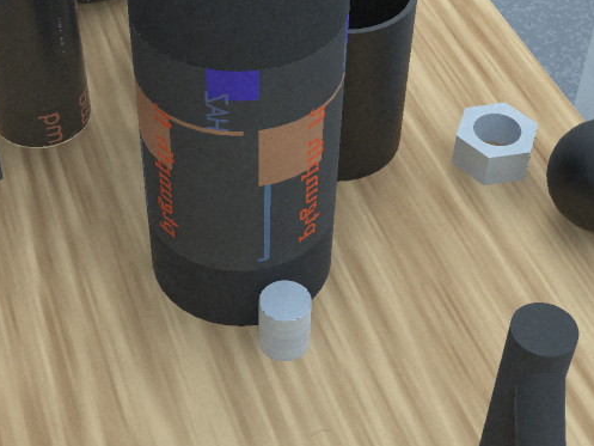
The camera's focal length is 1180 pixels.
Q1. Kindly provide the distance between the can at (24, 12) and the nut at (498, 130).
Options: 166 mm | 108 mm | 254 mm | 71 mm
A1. 254 mm

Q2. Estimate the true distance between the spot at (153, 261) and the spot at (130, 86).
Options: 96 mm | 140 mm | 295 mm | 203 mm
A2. 140 mm

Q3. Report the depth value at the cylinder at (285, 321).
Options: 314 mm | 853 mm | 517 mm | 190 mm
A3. 517 mm

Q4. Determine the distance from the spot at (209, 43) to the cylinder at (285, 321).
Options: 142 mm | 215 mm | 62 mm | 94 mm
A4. 142 mm

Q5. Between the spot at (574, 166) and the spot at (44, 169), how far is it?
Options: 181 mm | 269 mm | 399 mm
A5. 269 mm

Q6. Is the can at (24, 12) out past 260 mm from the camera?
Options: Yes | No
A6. Yes

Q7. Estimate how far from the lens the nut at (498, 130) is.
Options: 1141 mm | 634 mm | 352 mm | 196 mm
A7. 634 mm

